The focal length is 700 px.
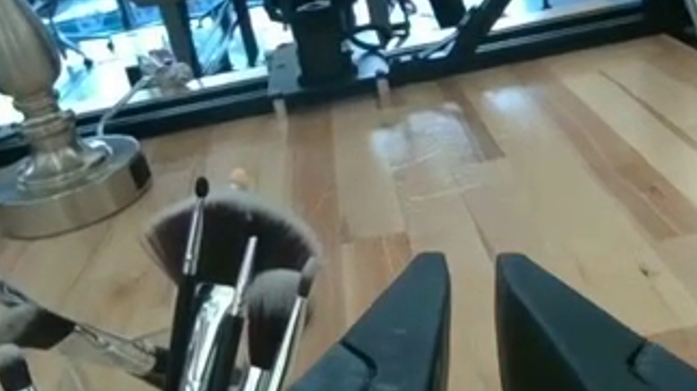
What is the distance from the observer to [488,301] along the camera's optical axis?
0.386 metres

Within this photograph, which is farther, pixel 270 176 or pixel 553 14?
pixel 553 14

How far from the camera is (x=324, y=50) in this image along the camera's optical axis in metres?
0.730

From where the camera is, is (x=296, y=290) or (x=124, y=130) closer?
(x=296, y=290)

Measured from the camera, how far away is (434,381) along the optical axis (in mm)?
70

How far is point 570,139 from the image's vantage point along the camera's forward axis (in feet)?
1.776

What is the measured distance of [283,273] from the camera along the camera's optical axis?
227mm

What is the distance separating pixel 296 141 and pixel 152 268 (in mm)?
204

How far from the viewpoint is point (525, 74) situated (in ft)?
2.278

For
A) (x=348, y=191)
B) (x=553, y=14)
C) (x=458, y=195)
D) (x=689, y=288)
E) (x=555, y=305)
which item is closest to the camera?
(x=555, y=305)

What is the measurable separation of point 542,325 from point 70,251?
1.719ft

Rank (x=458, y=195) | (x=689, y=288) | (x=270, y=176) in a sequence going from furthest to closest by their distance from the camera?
(x=270, y=176), (x=458, y=195), (x=689, y=288)

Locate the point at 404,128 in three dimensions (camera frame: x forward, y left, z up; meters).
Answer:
(0.634, -0.052, 0.061)

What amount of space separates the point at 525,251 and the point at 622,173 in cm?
11.4

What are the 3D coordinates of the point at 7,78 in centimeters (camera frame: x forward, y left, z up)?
(56.4, 26.4, 9.1)

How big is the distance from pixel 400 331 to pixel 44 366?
397 millimetres

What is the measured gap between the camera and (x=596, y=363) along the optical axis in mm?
69

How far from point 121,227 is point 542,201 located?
1.071 ft

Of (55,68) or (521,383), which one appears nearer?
(521,383)

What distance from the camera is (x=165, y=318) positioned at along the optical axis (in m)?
0.441

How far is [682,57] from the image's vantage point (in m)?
0.647

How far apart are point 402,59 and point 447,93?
3.12 inches

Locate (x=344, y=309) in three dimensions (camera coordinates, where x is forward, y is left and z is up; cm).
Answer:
(40.8, 0.1, -6.6)
